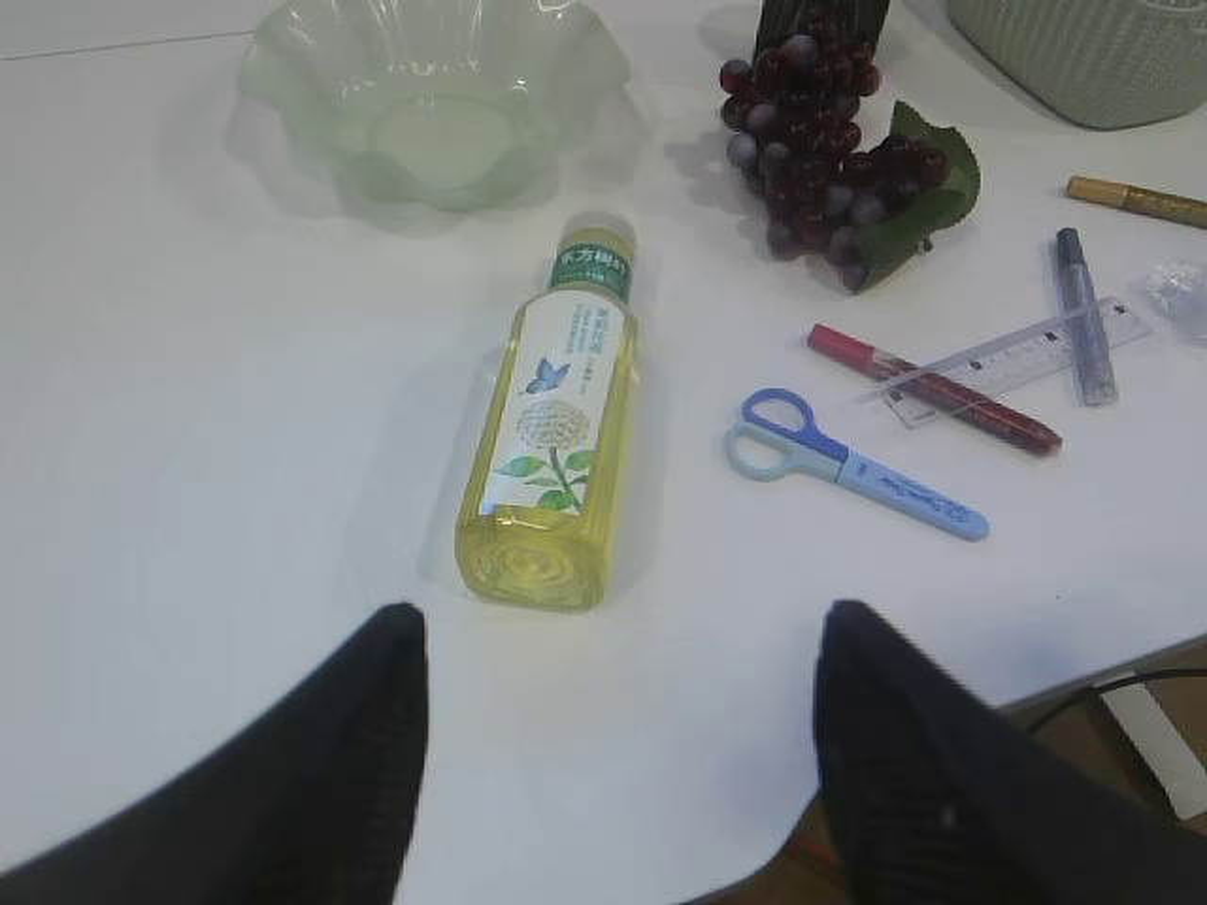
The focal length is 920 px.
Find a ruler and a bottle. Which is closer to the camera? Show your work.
Ruler: at (1008, 362), depth ~ 47.1 cm
Bottle: at (547, 479), depth ~ 35.0 cm
Compare the depths: 35.0 < 47.1
Closer to the camera: bottle
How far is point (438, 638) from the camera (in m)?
0.376
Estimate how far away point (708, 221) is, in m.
0.548
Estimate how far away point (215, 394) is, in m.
0.448
